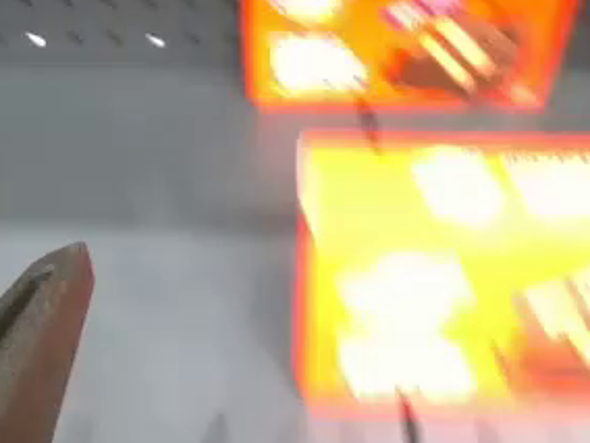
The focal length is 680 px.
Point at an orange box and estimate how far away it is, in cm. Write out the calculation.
Location: (410, 11)
Edge pixels: (243, 11), (573, 13)
Size in pixels = √((573 - 243)² + (13 - 11)²) = 330 px
Actual size ≈ 19.3 cm
Distance = focal length × actual size / size in pixels = 680 × 19.3 / 330 = 39.8 cm
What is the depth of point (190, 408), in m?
0.285
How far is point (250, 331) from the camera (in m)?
0.312
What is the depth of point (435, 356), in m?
0.271
